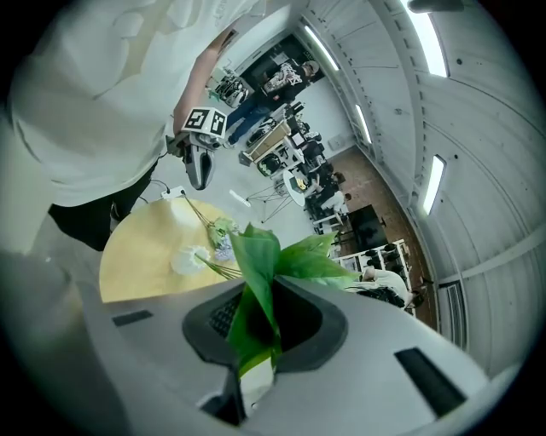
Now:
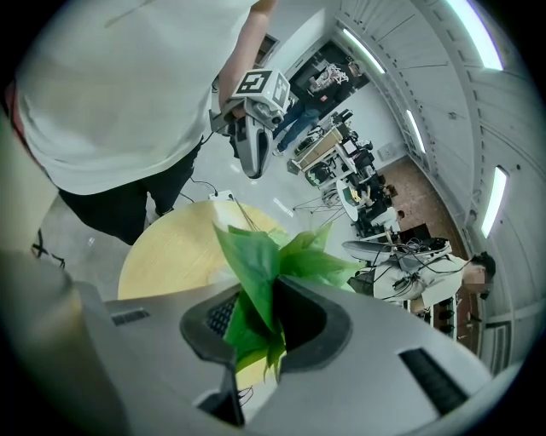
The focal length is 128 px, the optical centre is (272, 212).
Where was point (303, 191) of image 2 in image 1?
[255, 181]
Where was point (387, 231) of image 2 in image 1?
[337, 213]
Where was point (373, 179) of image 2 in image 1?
[322, 167]
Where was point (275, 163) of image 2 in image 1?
[227, 155]
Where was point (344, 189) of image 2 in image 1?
[290, 178]
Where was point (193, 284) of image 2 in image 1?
[158, 269]
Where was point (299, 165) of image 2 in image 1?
[250, 157]
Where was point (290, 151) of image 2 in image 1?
[242, 143]
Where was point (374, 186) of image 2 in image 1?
[323, 174]
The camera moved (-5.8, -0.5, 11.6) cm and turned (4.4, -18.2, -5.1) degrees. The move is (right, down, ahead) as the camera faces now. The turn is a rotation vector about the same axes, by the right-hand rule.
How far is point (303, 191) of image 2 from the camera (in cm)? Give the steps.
In image 1: (255, 181)
Lens distortion: small
Corrected for the turn = (255, 181) rotated by (-4.4, 18.2, 5.1) degrees = (298, 191)
Parallax in x = 298 - 303 = -5 px, too small to triangulate
Depth: about 208.3 cm
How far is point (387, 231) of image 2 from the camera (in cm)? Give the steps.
In image 1: (337, 213)
Lens distortion: too large to triangulate
Depth: about 246.9 cm
